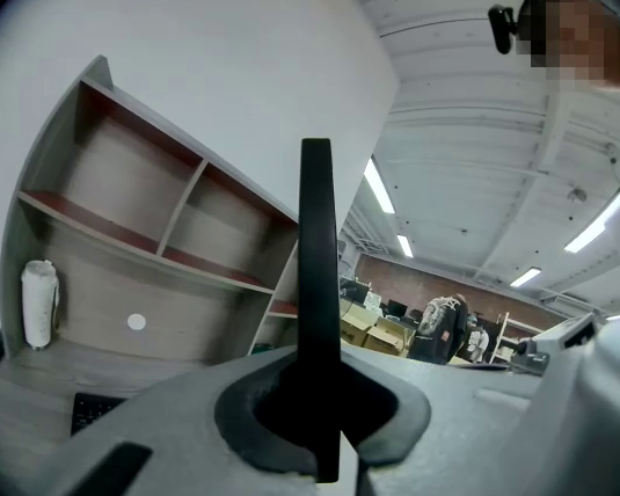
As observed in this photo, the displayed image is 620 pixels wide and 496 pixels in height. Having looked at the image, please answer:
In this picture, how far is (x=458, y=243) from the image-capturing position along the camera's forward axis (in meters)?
2.971

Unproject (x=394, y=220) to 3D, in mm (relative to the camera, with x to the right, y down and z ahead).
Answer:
(1797, -599, 3493)

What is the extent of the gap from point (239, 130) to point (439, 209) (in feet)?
10.182

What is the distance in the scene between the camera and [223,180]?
38.7 centimetres

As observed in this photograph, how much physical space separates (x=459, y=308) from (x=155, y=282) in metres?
1.678

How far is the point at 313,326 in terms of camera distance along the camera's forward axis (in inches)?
2.75

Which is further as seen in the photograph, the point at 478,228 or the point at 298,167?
the point at 478,228

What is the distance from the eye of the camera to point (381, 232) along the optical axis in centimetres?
415.5

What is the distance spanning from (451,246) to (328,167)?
4394 millimetres

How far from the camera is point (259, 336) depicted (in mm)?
643

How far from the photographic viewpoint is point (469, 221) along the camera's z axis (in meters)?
2.254

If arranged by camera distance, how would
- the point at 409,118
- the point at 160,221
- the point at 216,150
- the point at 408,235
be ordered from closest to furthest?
the point at 160,221
the point at 216,150
the point at 409,118
the point at 408,235

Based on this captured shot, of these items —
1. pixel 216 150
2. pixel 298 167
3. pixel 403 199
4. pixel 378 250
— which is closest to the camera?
pixel 216 150

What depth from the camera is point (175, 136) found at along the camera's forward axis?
0.251 m

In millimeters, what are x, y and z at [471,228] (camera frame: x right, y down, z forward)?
(2784, -377, 2375)

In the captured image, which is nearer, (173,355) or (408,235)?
(173,355)

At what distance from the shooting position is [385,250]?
4.469 metres

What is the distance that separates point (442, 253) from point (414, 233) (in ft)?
3.350

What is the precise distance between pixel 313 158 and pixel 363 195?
3388 millimetres

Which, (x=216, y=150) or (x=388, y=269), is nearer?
(x=216, y=150)

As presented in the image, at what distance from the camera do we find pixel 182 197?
288 mm

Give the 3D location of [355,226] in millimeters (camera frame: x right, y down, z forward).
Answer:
(1094, -529, 4158)

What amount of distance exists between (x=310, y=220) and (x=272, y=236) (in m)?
0.519
